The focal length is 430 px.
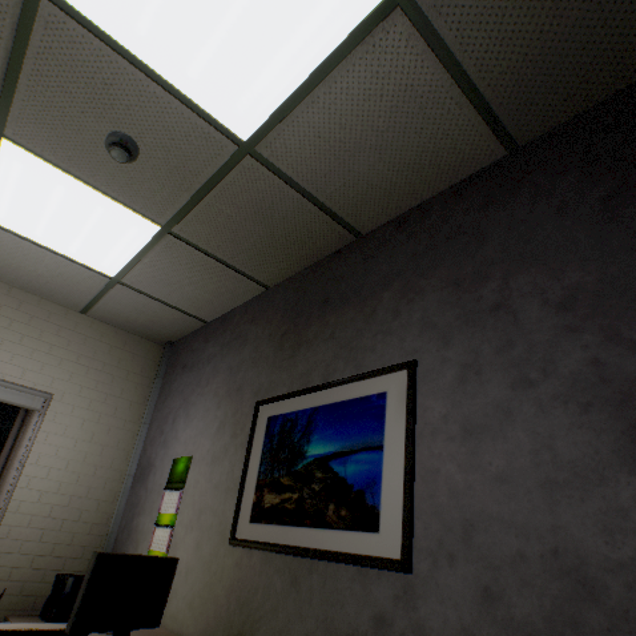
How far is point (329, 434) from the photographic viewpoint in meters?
2.22

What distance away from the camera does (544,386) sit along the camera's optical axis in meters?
1.52

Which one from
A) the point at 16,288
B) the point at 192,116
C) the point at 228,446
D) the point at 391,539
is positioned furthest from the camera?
the point at 16,288

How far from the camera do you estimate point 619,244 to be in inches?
61.0

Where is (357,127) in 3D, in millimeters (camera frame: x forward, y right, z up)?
(2132, 191, 916)

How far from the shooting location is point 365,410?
2107 millimetres

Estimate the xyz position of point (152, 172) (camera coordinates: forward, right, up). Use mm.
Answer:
(2554, -967, 840)

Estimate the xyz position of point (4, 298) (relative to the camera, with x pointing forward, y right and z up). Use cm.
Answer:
(395, -288, 16)

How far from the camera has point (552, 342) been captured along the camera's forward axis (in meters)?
1.57

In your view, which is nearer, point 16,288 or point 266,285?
point 266,285

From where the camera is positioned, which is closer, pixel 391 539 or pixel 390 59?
pixel 391 539

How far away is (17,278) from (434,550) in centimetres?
408

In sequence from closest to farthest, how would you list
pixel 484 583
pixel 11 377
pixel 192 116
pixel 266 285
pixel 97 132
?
pixel 484 583 → pixel 192 116 → pixel 97 132 → pixel 266 285 → pixel 11 377

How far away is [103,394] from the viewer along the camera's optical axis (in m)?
4.25

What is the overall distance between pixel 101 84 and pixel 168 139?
1.19 feet

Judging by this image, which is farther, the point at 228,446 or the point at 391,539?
the point at 228,446

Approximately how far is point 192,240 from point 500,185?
202cm

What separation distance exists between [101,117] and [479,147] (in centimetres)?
192

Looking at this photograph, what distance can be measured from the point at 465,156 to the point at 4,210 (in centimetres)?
305

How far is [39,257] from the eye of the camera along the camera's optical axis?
351cm

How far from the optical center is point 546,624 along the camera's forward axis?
1204mm

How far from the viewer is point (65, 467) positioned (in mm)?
3841

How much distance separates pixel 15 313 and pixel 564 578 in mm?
4555
